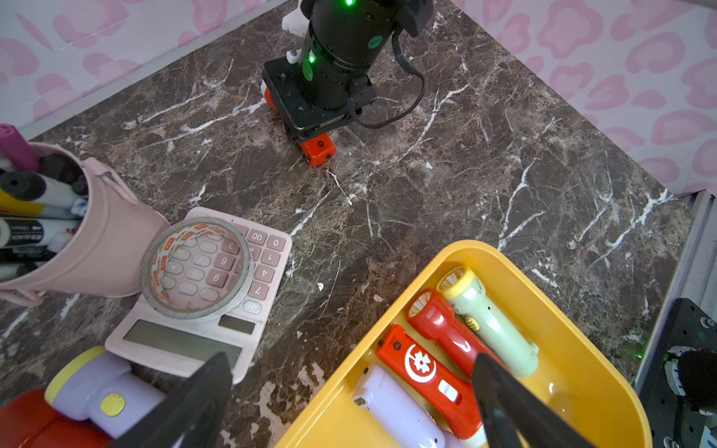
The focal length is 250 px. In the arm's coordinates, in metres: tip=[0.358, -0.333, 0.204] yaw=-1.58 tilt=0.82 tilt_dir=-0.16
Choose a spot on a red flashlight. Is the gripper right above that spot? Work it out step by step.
Red flashlight: pixel (407, 358)
Going straight down, the gripper lands at: (324, 334)
Offset right in the picture ~ 0.080 m
Offset up in the picture ~ -0.020 m
Picture right, in the arm's axes = (cos(yaw), sin(yaw)) = (cos(-1.58), sin(-1.58)) = (-0.009, -1.000)
Picture up, in the arm's axes = (-sin(yaw), cos(yaw)) = (1.000, -0.009)
Move = offset right * picture right + offset up * picture up = 0.080 * (-0.009, -1.000) + (-0.020) * (1.000, -0.009) = (-0.021, -0.080) m
Goal = tip + move = (0.358, -0.333) + (-0.021, -0.080) = (0.337, -0.413) m
Length of the move = sqrt((-0.021)**2 + (-0.080)**2) = 0.083 m
Lined up (within 0.02 m)? 0.083 >= 0.02, so no
